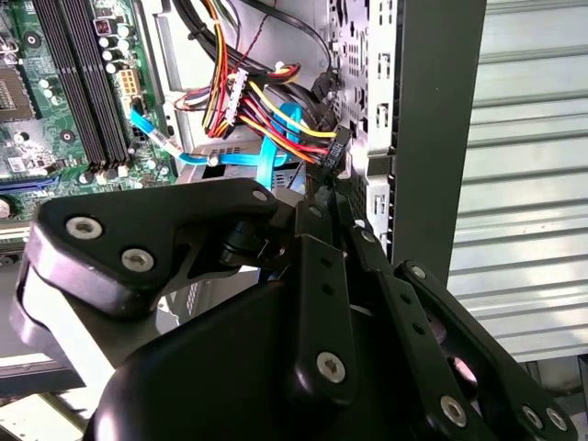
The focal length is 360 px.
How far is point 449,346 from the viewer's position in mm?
104

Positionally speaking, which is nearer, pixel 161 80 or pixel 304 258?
pixel 304 258

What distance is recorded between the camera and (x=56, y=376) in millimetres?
227

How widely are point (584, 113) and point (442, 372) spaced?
0.417 meters

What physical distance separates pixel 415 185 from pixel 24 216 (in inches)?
14.09

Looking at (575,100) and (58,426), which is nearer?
(575,100)

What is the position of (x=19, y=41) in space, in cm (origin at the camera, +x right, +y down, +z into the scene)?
(-21.2, -13.8, 28.0)

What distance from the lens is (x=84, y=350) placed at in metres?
0.065

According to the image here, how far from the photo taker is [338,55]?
27.4 cm

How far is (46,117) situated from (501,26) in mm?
406

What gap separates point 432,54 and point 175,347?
160mm

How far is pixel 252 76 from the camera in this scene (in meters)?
0.258

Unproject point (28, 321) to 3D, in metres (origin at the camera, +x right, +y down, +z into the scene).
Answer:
(-0.054, 0.021, 0.074)

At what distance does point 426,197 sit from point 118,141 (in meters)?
0.261

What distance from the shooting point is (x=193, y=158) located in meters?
0.280

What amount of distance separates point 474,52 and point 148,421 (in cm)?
18.2

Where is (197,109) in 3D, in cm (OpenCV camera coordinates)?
(-8.2, -9.5, 31.5)

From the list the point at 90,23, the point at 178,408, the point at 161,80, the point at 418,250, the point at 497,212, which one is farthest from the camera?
the point at 497,212

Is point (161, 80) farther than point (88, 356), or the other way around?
point (161, 80)

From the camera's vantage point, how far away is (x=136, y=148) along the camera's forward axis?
1.051 feet

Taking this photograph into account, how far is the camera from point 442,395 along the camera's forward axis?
7.0cm

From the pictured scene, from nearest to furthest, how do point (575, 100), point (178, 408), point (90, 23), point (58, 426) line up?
point (178, 408) → point (90, 23) → point (575, 100) → point (58, 426)

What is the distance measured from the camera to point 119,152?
31.9 centimetres
